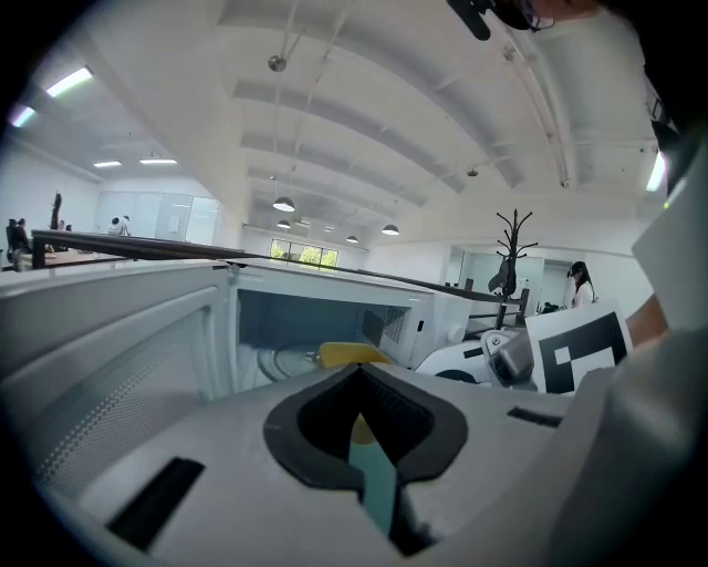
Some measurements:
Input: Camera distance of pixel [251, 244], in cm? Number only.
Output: 538.6
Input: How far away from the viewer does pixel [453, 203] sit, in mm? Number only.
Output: 4184
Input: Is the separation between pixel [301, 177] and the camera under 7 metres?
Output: Yes.
